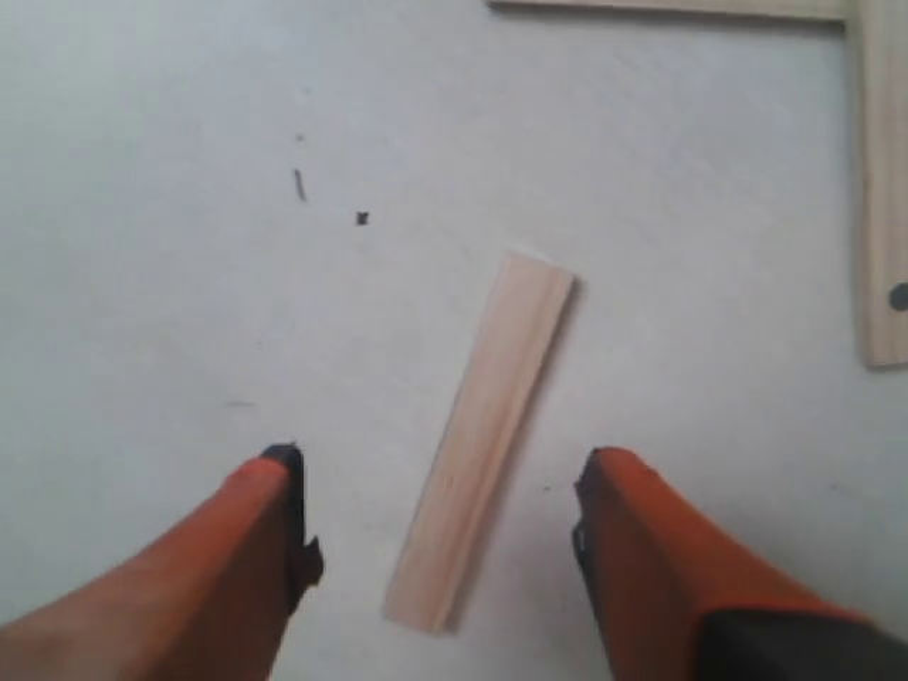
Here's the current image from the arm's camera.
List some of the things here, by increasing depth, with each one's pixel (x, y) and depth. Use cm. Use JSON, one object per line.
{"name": "wooden stick", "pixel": [880, 27], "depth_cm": 16.4}
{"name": "wooden stick", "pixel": [525, 305], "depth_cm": 18.3}

